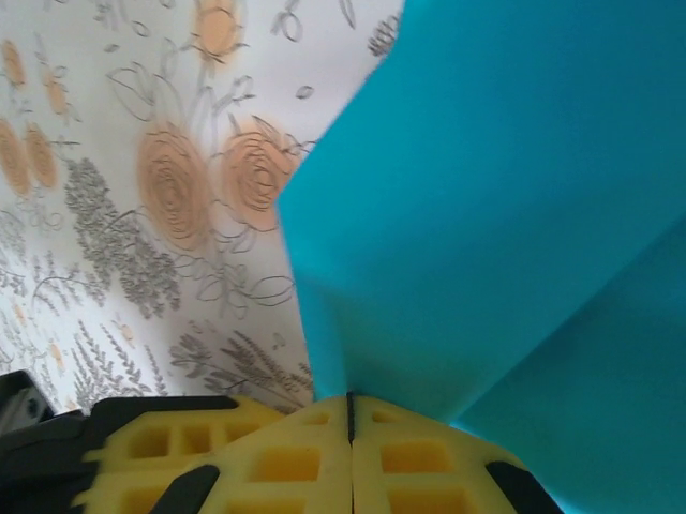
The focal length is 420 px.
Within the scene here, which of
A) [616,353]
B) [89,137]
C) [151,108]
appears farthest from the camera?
[89,137]

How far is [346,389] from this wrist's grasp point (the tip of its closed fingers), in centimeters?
0.6

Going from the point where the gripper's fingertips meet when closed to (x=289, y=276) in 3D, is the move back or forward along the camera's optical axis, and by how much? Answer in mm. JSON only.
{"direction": "forward", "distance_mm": 19}

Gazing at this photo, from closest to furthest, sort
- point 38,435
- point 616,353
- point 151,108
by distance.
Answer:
point 616,353 < point 38,435 < point 151,108

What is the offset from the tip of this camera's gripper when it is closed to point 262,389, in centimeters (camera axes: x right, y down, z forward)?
(-2.9, 0.8, 4.4)

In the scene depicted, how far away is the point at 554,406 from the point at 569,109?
49mm

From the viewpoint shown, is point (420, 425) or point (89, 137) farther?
point (89, 137)

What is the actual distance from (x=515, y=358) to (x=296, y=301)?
59 millimetres

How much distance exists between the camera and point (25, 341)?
0.317 metres

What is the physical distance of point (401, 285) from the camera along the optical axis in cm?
7.9

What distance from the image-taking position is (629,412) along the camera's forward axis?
6.6 cm

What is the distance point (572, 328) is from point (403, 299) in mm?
29

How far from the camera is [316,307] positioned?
99 millimetres

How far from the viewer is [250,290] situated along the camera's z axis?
0.125m

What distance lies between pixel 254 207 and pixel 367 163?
0.047 m

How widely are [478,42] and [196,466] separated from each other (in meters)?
0.075

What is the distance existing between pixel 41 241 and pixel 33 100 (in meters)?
0.083

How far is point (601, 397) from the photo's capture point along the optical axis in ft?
0.223

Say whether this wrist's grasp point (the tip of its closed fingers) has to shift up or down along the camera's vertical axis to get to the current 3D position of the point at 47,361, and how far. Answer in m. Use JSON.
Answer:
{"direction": "down", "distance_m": 0.039}

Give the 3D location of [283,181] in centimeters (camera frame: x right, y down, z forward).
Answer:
(-1.6, -1.9, 10.4)

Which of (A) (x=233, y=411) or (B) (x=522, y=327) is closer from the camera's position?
(B) (x=522, y=327)

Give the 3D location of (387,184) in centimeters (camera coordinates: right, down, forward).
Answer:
(0.7, -1.3, 7.4)

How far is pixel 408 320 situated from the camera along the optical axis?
81 millimetres

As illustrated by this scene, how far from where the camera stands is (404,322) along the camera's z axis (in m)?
0.082

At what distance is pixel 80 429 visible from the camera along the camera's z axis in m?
0.106

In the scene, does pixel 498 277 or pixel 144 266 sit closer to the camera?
pixel 498 277

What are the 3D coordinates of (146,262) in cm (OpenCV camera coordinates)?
(-7.7, 0.2, 16.0)
